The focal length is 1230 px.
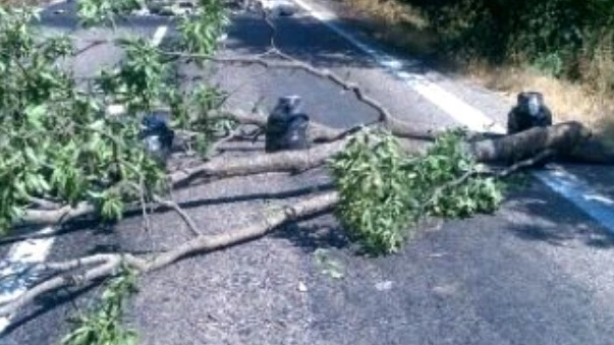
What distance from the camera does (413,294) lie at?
6.05 metres

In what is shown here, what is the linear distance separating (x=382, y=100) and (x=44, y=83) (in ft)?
19.6

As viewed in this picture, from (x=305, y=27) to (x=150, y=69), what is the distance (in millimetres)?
15200

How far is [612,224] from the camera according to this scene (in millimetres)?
7325

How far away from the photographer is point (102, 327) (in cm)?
512

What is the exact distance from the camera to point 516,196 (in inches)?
314

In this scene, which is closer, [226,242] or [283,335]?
[283,335]

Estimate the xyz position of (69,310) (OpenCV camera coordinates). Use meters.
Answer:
(-1.15, 0.67, 5.90)

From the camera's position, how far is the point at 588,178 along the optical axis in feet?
27.9

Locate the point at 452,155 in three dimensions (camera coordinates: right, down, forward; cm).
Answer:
(89, -11, 757)

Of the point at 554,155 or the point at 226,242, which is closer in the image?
the point at 226,242

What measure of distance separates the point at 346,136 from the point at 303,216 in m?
1.06

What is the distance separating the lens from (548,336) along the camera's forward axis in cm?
544

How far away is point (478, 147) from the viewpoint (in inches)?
324

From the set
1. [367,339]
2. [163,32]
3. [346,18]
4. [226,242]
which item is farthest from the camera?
[346,18]

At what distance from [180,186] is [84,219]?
750mm

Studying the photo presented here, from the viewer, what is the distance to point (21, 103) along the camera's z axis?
6966mm

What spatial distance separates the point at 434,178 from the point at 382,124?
1.37m

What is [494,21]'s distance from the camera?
16.5m

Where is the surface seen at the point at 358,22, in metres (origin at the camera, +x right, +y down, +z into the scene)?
(0.99, -2.85, 23.54)

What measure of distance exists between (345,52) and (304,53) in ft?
2.02

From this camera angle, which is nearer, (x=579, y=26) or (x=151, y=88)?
(x=151, y=88)

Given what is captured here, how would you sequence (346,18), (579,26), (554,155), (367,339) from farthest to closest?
1. (346,18)
2. (579,26)
3. (554,155)
4. (367,339)
